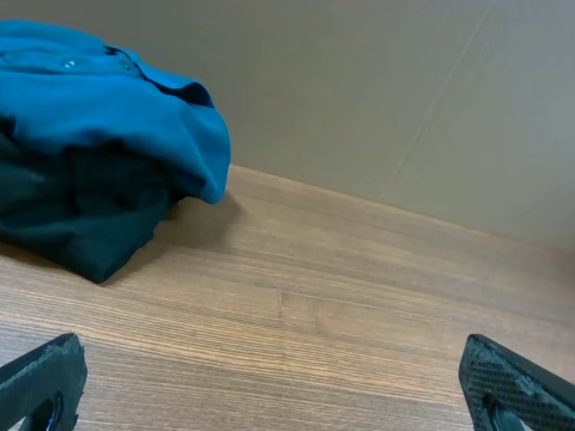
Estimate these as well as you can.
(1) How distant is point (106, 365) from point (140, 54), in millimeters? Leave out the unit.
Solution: 420
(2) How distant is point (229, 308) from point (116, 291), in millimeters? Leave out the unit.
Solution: 96
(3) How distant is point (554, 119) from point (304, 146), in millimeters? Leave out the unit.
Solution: 378
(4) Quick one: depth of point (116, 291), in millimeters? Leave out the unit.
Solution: 318
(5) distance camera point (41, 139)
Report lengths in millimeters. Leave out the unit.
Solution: 286
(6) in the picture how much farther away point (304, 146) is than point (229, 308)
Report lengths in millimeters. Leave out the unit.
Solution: 258
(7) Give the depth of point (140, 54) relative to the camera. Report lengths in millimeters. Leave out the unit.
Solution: 520
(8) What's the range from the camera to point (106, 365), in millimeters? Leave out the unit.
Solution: 260
